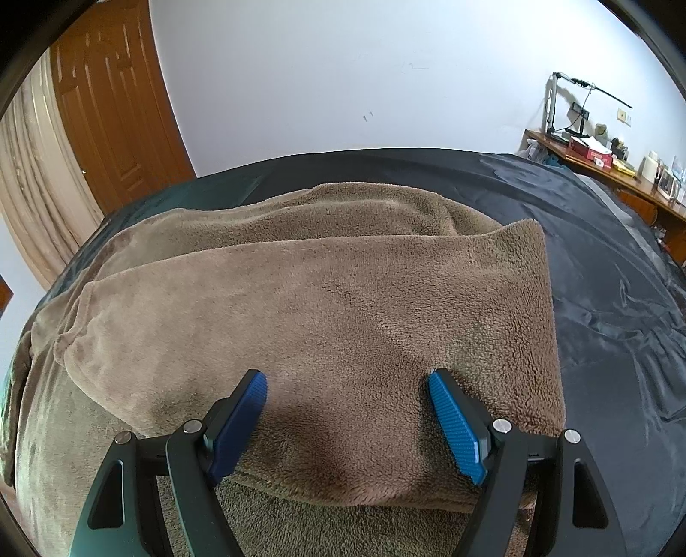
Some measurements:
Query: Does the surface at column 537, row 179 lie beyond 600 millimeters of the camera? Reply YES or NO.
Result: NO.
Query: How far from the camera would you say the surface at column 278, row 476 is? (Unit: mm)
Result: 94
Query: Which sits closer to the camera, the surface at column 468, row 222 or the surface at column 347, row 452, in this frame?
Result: surface at column 347, row 452
